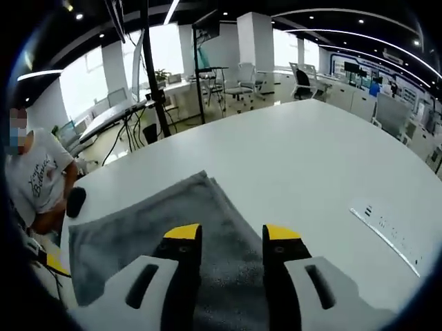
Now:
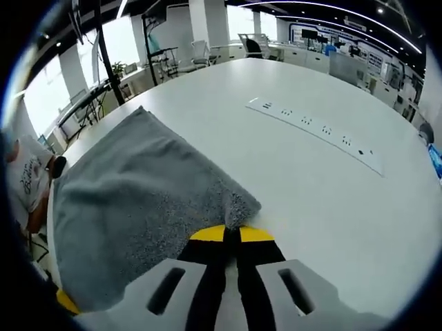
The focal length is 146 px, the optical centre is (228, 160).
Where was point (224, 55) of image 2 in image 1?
[269, 81]
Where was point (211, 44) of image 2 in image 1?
[258, 68]
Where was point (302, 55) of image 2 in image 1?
[349, 93]
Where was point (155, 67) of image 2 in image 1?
[201, 84]
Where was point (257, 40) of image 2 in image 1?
[307, 71]
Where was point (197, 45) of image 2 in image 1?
[244, 67]
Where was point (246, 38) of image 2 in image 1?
[297, 69]
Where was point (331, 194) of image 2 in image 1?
out of view
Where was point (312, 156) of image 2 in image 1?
out of view
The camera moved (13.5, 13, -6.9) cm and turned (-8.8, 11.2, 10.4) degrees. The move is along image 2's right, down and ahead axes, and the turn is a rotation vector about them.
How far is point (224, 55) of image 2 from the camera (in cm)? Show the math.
In image 1: (269, 81)
Lens distortion: too large to triangulate
Depth: about 310.7 cm
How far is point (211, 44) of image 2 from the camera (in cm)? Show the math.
In image 1: (258, 68)
Lens distortion: too large to triangulate
Depth: about 297.7 cm
